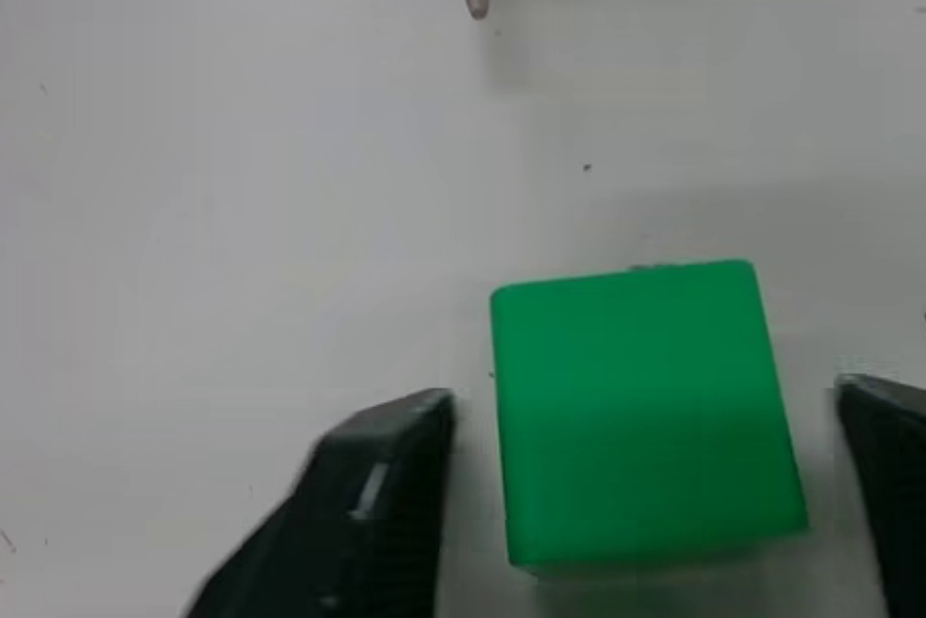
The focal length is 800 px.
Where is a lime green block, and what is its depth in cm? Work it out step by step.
Location: (641, 411)
Edges: (499, 435), (780, 398)
Size in pixels = sqrt((780 - 499)^2 + (435 - 398)^2) = 283 px
True size ≈ 3.0 cm
Depth = focal length * true size / size in pixels = 800 * 3.0 / 283 = 8.5 cm
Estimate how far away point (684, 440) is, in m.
0.08
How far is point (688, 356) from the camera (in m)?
0.09
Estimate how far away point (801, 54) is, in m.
0.12
